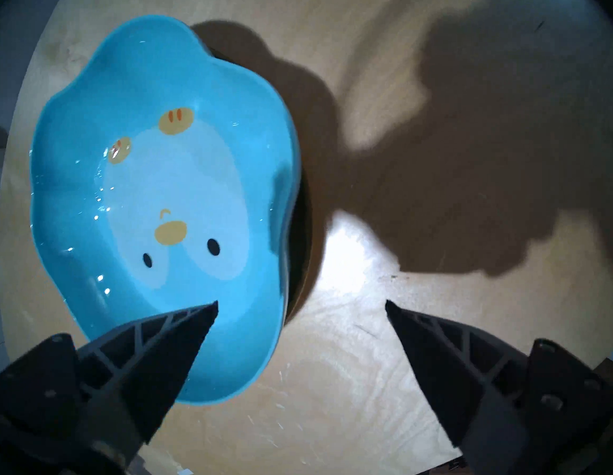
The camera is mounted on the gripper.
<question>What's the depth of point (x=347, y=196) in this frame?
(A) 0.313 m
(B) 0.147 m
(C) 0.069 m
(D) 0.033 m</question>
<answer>B</answer>
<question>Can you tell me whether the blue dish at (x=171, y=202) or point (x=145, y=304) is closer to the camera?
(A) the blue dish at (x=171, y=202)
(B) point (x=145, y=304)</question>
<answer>A</answer>
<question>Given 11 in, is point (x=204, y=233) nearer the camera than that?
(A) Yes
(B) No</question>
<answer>A</answer>
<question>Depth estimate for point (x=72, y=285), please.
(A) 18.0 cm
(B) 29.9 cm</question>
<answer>A</answer>
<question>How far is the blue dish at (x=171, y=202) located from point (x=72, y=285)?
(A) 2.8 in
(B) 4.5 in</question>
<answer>B</answer>
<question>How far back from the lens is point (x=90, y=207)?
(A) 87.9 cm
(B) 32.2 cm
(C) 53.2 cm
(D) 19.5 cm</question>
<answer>D</answer>
